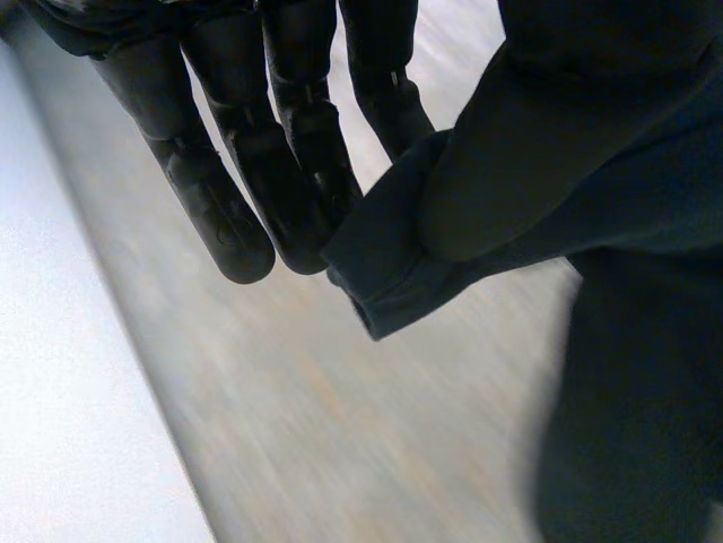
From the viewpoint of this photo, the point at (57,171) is 85.7 cm away.
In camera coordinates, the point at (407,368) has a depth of 57.2 cm.
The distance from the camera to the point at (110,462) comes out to 55.7 cm.
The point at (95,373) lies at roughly 62.8 cm from the camera.
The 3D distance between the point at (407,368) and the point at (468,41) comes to 46.6 cm.
